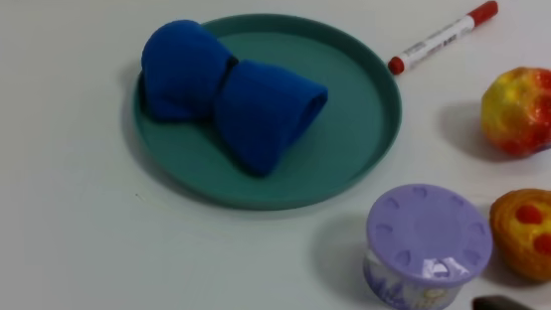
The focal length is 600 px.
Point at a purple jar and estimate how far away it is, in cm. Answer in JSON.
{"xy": [427, 246], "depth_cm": 37.2}
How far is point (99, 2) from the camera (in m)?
0.618
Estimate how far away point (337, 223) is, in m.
0.448
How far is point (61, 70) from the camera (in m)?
0.550
